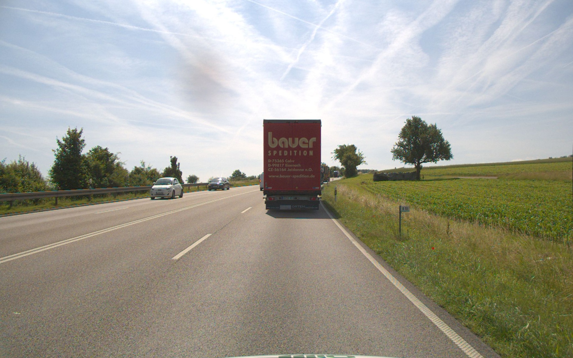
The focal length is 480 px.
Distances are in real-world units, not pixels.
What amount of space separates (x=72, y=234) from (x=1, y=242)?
74.2 inches

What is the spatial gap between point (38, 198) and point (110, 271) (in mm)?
18186

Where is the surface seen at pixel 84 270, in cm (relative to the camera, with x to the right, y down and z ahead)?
(-346, 150, 806)

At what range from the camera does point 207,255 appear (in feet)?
31.1

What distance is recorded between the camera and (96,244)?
11140mm

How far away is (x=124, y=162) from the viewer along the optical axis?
40902mm

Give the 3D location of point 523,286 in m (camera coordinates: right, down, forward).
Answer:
(3.33, 1.51, 6.90)

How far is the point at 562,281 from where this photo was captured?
22.9ft

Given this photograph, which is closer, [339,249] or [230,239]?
[339,249]

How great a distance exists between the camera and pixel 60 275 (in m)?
7.57

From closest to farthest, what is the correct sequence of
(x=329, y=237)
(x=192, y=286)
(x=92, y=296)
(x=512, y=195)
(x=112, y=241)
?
(x=92, y=296)
(x=192, y=286)
(x=112, y=241)
(x=329, y=237)
(x=512, y=195)

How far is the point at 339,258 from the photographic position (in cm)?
930

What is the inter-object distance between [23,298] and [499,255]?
8127 millimetres

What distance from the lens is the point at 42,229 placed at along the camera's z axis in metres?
14.7

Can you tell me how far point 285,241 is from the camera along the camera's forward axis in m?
11.7

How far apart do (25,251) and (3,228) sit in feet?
20.8

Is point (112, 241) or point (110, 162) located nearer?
point (112, 241)

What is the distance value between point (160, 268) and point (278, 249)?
9.46 ft

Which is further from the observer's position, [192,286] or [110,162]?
[110,162]

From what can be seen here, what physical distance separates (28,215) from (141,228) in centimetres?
953

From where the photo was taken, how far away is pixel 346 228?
1458cm

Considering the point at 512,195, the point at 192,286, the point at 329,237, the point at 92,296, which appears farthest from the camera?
the point at 512,195

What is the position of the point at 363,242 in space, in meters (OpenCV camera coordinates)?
(1.72, 1.51, 11.50)
